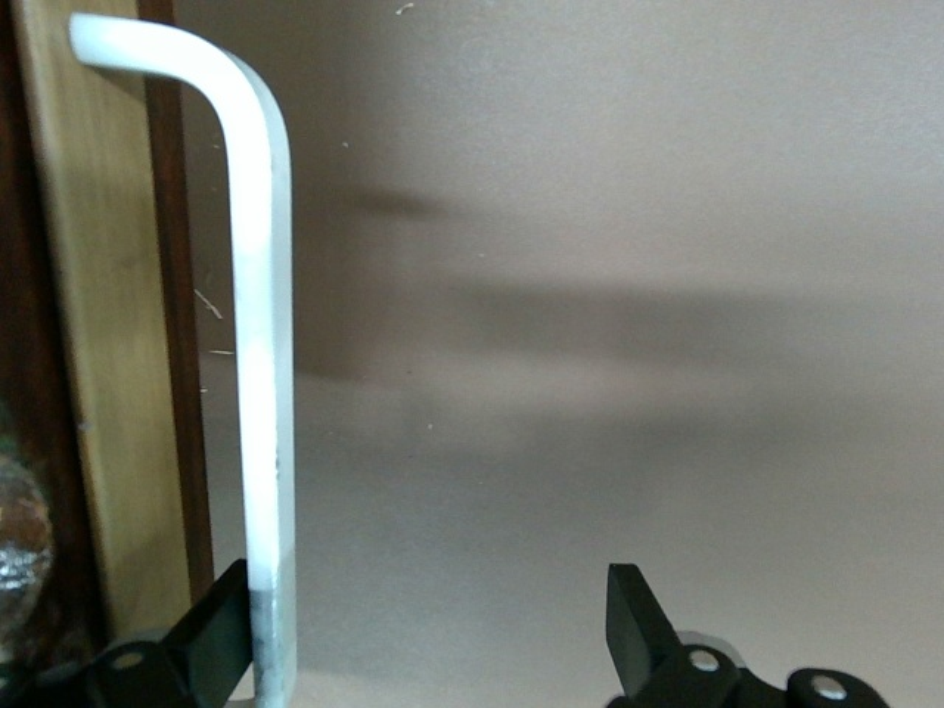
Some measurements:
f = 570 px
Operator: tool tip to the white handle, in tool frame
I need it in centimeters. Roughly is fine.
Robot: Left 5 cm, up 12 cm and back 6 cm.
